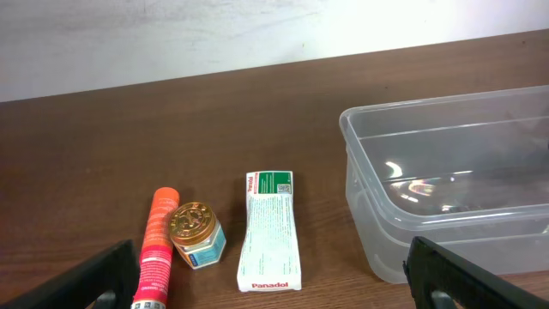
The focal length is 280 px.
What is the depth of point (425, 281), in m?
0.084
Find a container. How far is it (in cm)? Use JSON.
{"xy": [197, 235], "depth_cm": 23.0}
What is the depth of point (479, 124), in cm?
28.2
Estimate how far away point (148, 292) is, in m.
0.212
